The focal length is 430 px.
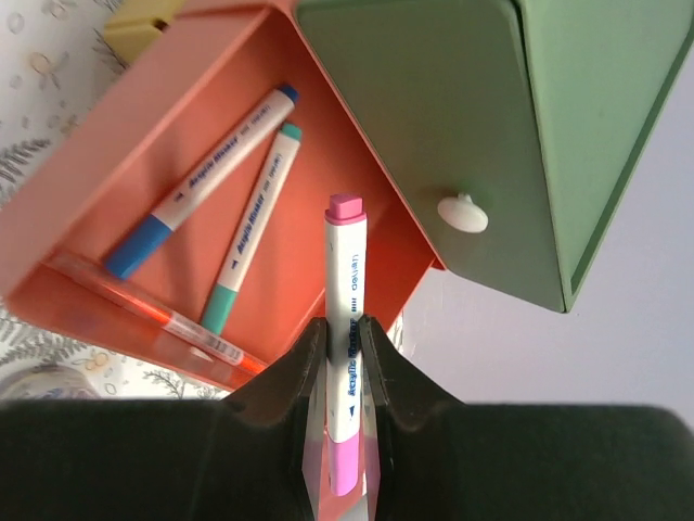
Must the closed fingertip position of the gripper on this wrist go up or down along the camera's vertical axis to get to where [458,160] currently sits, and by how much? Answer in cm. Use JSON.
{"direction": "up", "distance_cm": 5.6}

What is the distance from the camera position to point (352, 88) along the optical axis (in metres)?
0.144

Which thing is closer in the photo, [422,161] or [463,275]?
[422,161]

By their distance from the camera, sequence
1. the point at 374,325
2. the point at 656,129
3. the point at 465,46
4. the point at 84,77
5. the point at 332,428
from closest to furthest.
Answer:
1. the point at 465,46
2. the point at 374,325
3. the point at 332,428
4. the point at 84,77
5. the point at 656,129

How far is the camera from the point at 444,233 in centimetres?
21.4

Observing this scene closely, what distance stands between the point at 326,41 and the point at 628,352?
428 mm

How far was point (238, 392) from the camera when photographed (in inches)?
3.13

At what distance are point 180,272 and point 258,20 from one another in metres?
0.125

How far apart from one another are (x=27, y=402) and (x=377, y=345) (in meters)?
0.082

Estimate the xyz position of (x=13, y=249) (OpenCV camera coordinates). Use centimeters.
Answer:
(-9.6, -0.5, 12.1)

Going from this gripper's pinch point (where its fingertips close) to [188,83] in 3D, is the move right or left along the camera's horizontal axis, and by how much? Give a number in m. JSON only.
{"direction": "left", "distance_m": 0.047}

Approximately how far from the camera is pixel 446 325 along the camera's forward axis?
21.64 inches

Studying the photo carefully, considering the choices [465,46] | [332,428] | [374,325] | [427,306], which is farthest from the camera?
[427,306]

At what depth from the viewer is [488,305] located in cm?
50.5

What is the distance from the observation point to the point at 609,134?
18.3 centimetres

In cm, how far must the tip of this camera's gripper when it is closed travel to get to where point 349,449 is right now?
4.8

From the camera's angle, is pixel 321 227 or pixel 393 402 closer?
pixel 393 402

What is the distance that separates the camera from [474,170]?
0.149 meters

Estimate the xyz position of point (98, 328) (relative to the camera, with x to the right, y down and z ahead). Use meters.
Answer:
(-0.084, 0.021, 0.142)

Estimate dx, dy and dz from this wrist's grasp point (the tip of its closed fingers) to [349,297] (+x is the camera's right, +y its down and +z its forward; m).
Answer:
(0.002, -0.009, -0.022)

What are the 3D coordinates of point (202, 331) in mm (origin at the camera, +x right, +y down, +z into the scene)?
(-73, 33, 213)

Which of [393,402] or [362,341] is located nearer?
[393,402]

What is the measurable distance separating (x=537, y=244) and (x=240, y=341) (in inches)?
6.74

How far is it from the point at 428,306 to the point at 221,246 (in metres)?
0.384

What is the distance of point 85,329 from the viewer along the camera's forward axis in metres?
0.132

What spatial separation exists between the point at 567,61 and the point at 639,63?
10.4cm

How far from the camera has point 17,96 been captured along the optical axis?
202 mm
